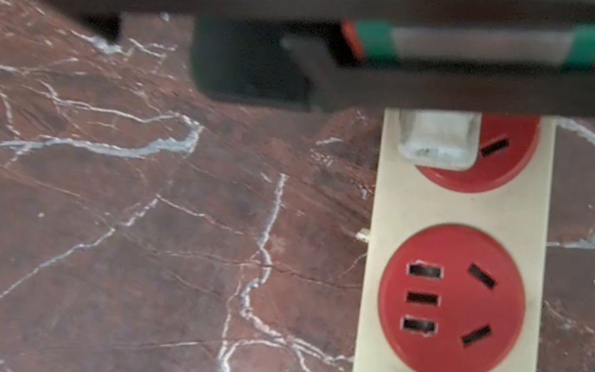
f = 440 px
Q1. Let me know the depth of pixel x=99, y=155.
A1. 16.9 centimeters

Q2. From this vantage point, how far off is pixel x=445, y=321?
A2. 10.3 centimeters

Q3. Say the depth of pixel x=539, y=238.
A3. 10.2 centimeters

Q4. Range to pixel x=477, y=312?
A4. 10.1 centimeters

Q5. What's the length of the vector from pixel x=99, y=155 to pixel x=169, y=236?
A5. 3.5 centimeters

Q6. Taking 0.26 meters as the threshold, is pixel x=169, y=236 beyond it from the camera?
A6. No

